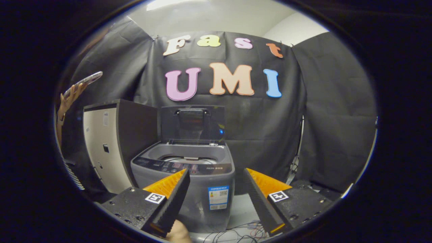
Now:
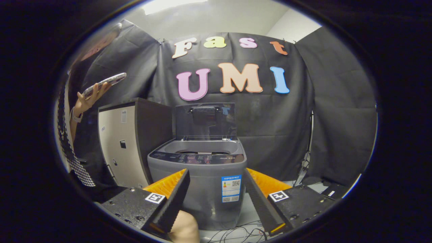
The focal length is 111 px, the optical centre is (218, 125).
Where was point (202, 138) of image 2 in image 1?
[189, 143]
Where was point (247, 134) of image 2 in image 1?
[236, 138]
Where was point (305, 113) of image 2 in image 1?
[296, 118]
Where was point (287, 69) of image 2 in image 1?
[281, 72]
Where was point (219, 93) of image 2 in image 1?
[209, 95]
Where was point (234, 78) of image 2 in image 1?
[225, 79]
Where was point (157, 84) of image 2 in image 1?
[145, 82]
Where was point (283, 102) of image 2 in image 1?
[274, 106]
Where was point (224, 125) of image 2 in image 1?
[212, 129]
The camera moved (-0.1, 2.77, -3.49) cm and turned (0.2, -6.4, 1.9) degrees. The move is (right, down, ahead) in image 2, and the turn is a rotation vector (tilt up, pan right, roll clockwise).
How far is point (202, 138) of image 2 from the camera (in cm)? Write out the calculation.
Same point in image 1: (189, 143)
Lens distortion: small
With the camera's turn undone = (189, 143) rotated by (-0.2, 6.4, -1.9) degrees = (203, 144)
Parallax in y = 144 − 138 = 6 px, too small to triangulate
Depth by eye ≈ 63.7 cm
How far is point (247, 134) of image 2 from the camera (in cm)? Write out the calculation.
Same point in image 1: (236, 138)
Lens distortion: small
With the camera's turn undone = (236, 138) rotated by (-0.2, 6.4, -1.9) degrees = (249, 138)
Parallax in y = 138 − 134 = 4 px, too small to triangulate
Depth by eye ≈ 82.1 cm
